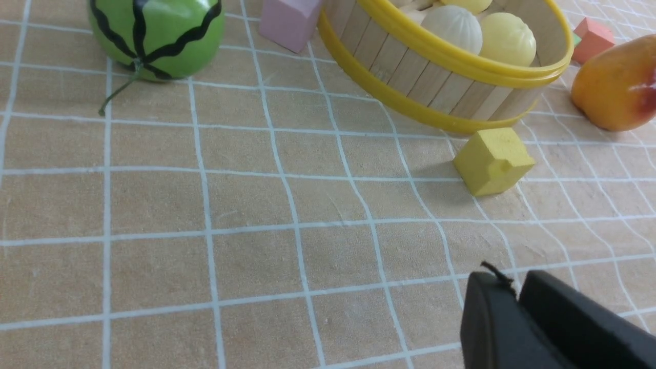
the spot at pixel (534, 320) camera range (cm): 10
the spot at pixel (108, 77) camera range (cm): 29
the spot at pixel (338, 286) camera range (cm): 26
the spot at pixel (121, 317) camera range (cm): 21
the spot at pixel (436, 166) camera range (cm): 35
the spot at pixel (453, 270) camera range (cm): 30
